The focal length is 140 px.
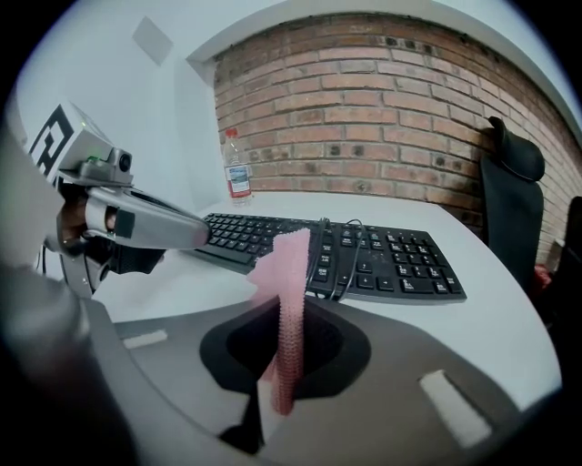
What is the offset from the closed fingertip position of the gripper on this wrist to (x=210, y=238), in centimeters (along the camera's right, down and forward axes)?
(-6.9, -4.4, 1.0)

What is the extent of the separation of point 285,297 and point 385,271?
108 millimetres

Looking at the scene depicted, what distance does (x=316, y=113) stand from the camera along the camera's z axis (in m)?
0.38

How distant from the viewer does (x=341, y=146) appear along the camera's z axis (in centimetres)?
40.4

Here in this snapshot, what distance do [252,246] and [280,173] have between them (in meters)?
0.42

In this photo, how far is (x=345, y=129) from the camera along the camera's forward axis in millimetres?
375

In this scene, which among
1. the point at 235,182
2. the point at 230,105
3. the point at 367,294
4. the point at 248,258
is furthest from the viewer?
the point at 230,105

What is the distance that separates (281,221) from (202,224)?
141mm

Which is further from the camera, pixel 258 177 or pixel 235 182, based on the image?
pixel 258 177

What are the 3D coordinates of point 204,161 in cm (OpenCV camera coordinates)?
(-38.9, -29.4, 51.4)

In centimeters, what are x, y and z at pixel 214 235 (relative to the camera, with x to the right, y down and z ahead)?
(-13.2, 1.3, 21.4)

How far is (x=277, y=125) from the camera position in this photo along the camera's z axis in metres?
0.44

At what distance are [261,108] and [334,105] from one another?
271mm

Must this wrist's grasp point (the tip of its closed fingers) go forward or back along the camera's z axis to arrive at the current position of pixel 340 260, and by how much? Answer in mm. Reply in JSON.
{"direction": "forward", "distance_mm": 38}

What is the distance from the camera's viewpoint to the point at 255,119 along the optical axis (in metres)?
0.45

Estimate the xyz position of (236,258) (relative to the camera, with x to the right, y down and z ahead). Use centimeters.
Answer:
(-6.8, 3.8, 16.0)

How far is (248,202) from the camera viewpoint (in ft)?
1.33

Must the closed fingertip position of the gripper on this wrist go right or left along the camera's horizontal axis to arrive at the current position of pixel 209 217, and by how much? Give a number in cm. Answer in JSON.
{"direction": "left", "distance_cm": 17.8}

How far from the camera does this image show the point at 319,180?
484 mm

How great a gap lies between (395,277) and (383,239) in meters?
0.07

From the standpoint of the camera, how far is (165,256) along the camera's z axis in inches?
8.10

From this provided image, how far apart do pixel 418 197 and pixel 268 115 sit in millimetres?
622

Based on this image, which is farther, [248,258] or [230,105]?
[230,105]

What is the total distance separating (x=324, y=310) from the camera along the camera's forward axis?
0.243ft

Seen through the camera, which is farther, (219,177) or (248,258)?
(219,177)

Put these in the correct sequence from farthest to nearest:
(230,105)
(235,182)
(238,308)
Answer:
(230,105) → (235,182) → (238,308)

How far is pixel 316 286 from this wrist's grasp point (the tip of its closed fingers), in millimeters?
32
